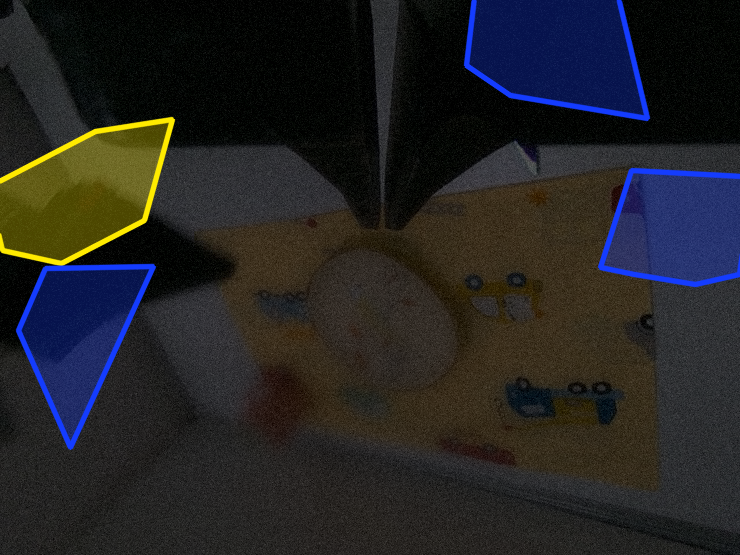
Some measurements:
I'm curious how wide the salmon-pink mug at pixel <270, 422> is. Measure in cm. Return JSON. {"answer_cm": 8.4}
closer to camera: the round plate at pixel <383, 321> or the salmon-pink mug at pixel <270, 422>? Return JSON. {"answer": "round plate"}
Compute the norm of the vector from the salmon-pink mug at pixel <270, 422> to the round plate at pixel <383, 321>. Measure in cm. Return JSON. {"answer_cm": 24.7}
